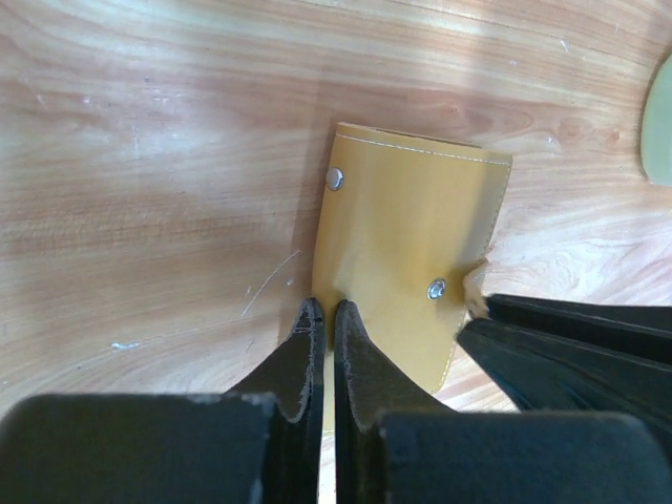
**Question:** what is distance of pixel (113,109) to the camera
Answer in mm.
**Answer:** approx. 102mm

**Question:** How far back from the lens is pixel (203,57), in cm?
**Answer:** approx. 10.9cm

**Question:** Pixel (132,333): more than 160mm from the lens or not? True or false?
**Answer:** false

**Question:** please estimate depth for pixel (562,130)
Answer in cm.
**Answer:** approx. 21.1cm

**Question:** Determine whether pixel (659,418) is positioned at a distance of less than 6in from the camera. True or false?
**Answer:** true

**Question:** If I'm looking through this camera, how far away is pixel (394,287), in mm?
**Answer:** approx. 154mm

